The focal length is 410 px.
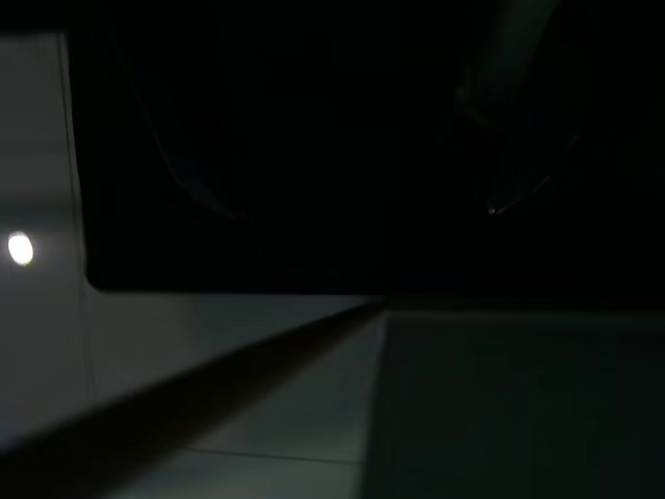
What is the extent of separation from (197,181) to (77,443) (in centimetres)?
5.2

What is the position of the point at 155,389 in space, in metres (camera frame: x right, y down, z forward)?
(-0.032, 0.024, 0.075)

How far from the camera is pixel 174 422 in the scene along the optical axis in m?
0.066

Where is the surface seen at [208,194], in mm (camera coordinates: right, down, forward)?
(-29, -14, 96)

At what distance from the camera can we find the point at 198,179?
0.084 meters

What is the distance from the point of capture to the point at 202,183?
0.086 metres

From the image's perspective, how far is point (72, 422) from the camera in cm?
6.0

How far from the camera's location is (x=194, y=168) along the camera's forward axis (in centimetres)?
8.1

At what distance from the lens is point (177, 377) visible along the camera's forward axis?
0.274 ft

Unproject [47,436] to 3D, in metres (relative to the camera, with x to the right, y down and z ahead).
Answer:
(-0.040, 0.025, 0.057)

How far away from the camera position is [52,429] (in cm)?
5.5

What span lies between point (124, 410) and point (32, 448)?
12mm

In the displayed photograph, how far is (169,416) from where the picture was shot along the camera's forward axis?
6.5cm

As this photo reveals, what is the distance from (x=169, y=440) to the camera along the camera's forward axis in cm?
6.6
